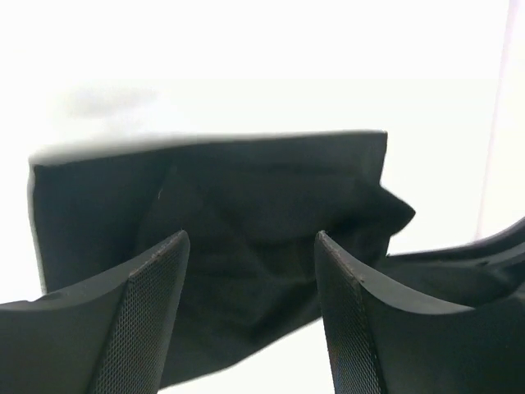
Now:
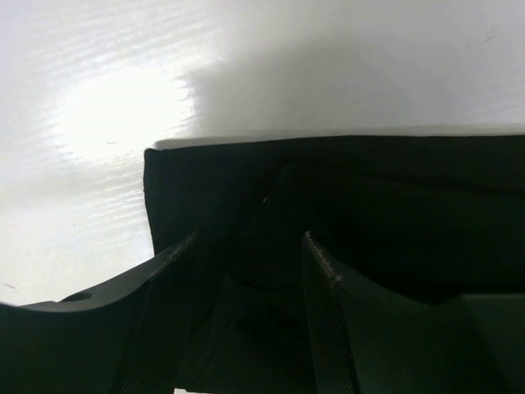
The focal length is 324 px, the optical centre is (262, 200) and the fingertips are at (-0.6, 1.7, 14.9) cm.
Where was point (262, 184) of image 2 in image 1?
[154, 185]
